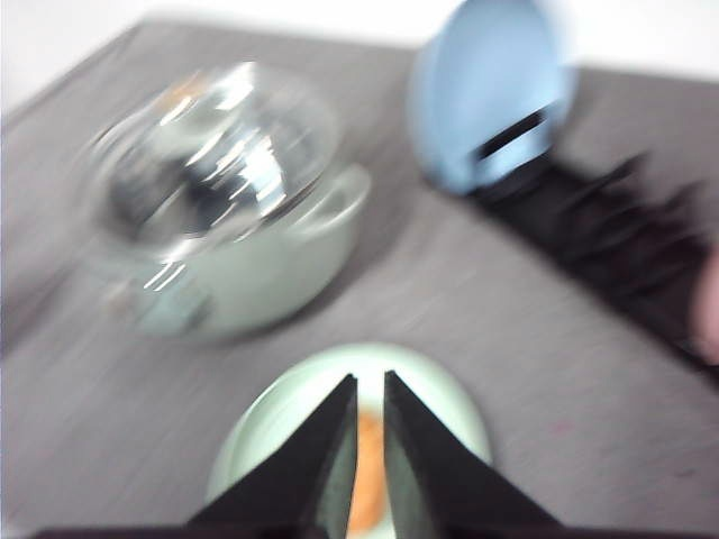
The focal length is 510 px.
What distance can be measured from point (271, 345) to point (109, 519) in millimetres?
187

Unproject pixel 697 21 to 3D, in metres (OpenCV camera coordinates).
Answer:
(0.409, -0.308, 0.632)

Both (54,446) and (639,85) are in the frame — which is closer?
(54,446)

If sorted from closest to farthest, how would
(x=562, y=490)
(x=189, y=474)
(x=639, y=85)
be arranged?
(x=562, y=490) < (x=189, y=474) < (x=639, y=85)

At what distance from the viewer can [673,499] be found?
0.36 meters

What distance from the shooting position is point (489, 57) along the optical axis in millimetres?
532

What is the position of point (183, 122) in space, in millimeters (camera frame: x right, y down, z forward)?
(-152, -119, 417)

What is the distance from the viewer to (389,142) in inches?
26.18

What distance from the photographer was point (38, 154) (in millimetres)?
745

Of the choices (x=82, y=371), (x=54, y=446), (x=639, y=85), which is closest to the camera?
(x=54, y=446)

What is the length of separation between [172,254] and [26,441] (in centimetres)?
23.4

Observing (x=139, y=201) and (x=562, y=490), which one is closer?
(x=562, y=490)

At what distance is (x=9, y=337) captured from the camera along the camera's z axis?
0.53m

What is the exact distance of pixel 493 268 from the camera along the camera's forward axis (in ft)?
1.69

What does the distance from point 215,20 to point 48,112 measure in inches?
13.36

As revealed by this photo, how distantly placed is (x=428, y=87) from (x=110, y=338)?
0.40 meters

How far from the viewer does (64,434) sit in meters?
0.45

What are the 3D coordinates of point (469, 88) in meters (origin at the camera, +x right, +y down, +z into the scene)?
(0.104, -0.189, 0.534)

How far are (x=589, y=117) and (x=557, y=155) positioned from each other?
0.11m

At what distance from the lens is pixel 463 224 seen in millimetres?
557

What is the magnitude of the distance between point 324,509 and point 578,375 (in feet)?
1.33

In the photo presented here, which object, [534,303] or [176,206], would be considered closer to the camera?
[534,303]

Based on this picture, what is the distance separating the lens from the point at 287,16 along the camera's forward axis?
2.955 ft
